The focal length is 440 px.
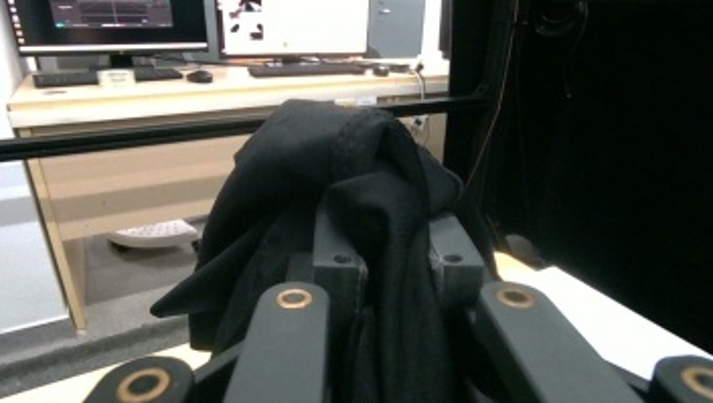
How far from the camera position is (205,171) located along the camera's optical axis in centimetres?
138.8

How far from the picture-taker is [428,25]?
13.728 feet

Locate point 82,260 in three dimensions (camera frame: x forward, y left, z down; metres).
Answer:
(1.587, 1.033, 0.221)

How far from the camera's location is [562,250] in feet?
5.25

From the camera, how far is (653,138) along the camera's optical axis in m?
1.27

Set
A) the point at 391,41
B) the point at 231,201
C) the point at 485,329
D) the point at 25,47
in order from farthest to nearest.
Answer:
the point at 391,41 → the point at 25,47 → the point at 231,201 → the point at 485,329

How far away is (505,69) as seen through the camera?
55.95 inches

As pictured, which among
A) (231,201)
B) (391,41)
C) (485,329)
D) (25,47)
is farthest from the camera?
(391,41)

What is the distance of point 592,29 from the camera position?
4.491ft

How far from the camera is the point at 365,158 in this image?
3.89 inches

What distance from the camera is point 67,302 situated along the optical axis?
1282mm

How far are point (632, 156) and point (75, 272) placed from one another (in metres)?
1.77

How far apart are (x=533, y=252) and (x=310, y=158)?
1688 millimetres

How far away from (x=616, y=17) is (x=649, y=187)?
0.50m

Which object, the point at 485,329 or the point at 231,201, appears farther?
the point at 231,201

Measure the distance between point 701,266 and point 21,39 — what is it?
2.08 meters

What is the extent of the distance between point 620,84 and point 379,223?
149.9cm

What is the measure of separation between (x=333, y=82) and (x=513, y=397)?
1.53m

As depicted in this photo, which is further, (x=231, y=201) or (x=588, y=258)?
(x=588, y=258)

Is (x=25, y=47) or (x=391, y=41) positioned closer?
(x=25, y=47)

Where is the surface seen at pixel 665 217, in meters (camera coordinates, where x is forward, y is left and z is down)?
(1.269, -0.864, 0.046)

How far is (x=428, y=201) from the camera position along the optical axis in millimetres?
101

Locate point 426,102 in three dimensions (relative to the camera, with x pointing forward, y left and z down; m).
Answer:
(1.399, -0.219, -0.313)
